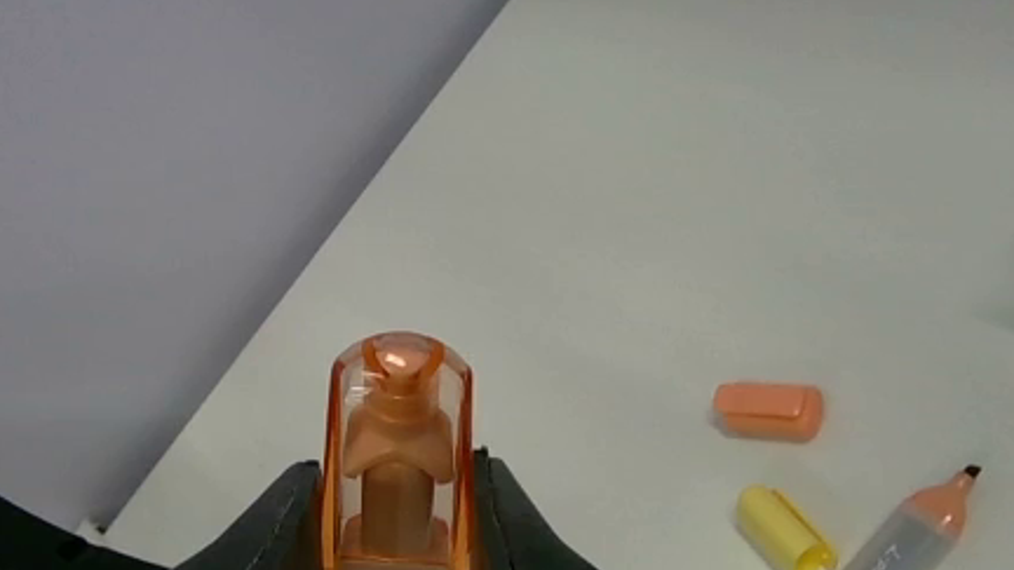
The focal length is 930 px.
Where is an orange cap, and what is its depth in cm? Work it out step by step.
Pixel: (768, 411)
Edge pixels: (714, 412), (822, 412)
Size in the image = 822 - 714 = 108 px
Physical size: about 4.6 cm
Depth = focal length * physical size / size in the image = 930 * 4.6 / 108 = 39.6 cm
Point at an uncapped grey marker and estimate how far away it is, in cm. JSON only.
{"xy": [897, 557], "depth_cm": 35.0}
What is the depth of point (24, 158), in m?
0.581
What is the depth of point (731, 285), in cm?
46.8
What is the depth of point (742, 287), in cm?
46.3
